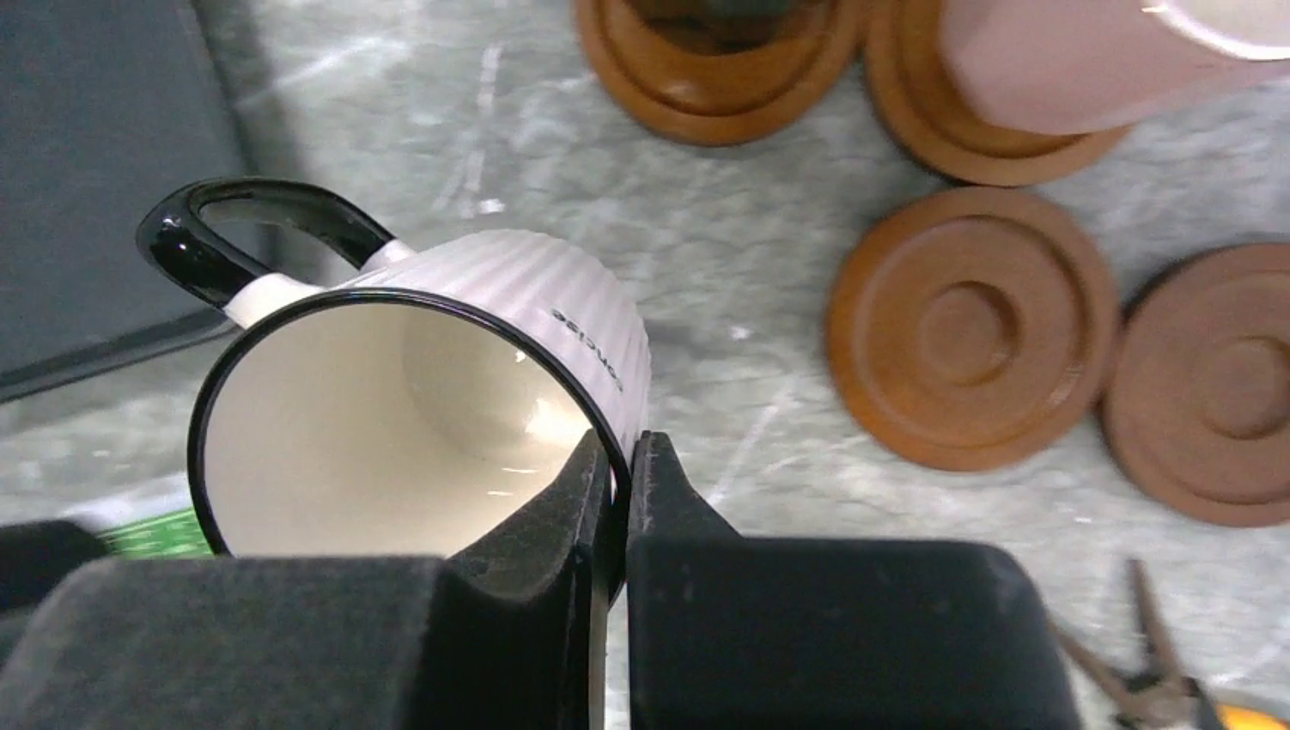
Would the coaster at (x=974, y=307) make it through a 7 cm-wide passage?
no
